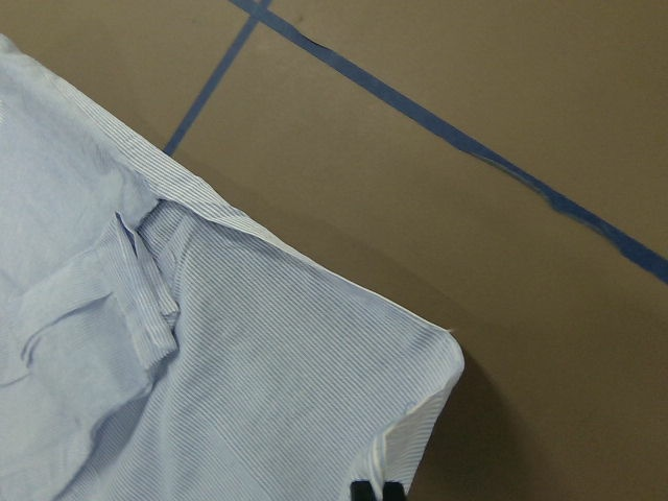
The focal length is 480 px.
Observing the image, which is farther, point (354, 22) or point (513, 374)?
point (354, 22)

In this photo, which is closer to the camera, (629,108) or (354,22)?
(629,108)

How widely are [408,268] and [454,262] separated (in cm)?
2.8

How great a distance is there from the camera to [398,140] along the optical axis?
30.6 centimetres

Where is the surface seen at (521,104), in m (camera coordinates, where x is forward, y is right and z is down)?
(0.279, 0.108, -0.083)

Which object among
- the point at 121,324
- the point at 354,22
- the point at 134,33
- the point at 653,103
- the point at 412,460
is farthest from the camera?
the point at 134,33

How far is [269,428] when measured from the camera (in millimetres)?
315

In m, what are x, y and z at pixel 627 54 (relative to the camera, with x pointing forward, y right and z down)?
(0.261, 0.159, -0.105)

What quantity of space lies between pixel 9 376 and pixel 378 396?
33.0cm

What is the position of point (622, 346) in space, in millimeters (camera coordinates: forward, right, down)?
(244, 146, 49)

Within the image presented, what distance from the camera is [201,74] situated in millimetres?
378

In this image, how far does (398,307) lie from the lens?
291 mm

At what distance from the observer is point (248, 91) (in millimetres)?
357

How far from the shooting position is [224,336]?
13.19 inches

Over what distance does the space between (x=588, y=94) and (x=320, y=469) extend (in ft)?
0.877

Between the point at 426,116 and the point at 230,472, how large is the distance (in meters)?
0.264

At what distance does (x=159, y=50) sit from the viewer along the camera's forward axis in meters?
0.399

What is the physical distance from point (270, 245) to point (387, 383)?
4.70 inches

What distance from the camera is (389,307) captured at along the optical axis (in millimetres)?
294

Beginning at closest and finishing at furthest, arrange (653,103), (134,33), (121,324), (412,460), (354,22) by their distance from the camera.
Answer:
(412,460) < (653,103) < (354,22) < (121,324) < (134,33)

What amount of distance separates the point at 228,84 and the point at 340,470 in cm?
28.2

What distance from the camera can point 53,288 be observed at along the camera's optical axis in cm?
38.0

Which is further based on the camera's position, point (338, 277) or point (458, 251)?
point (338, 277)
